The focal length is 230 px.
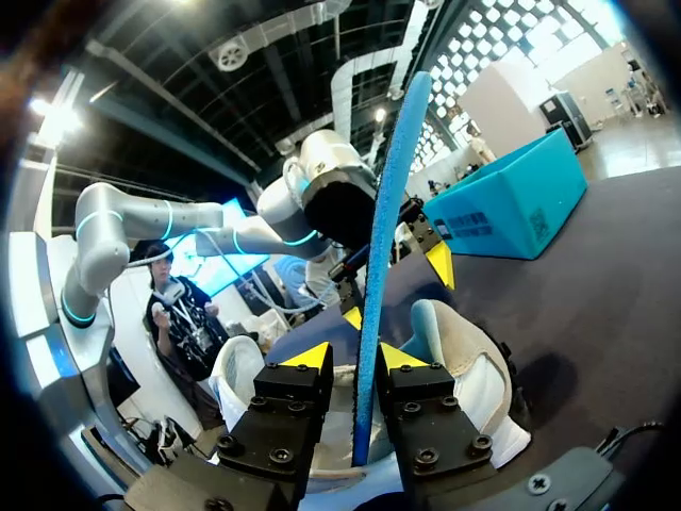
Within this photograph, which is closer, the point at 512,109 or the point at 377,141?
the point at 512,109

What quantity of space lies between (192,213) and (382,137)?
26.545 ft

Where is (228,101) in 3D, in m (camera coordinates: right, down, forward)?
(-2.754, -3.464, 3.333)

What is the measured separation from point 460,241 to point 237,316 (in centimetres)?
427.9

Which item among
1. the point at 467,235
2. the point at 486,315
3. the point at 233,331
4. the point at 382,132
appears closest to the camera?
the point at 486,315

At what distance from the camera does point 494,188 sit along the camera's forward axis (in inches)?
10.62

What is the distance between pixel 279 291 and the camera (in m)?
4.163

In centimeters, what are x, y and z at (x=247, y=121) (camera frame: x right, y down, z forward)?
(-265.9, -343.9, 425.6)

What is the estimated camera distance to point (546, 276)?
0.694 ft

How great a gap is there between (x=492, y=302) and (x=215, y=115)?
18.607ft

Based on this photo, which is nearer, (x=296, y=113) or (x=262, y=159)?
(x=296, y=113)

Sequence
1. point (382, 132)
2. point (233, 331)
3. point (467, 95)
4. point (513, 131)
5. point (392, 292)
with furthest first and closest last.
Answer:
point (382, 132) → point (467, 95) → point (513, 131) → point (233, 331) → point (392, 292)

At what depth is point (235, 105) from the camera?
3.571 metres

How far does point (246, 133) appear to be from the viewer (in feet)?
15.033

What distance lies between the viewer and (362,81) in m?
4.633

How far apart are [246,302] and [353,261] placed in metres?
4.638

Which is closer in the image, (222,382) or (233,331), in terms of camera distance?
(222,382)

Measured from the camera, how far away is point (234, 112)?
373.0 cm

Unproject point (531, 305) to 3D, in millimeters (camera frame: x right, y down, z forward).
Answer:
(202, 49, 196)

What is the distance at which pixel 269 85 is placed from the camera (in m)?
3.573

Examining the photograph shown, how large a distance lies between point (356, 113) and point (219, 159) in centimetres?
421.0

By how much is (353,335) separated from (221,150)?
6158 mm

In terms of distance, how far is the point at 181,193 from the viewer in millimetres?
4356
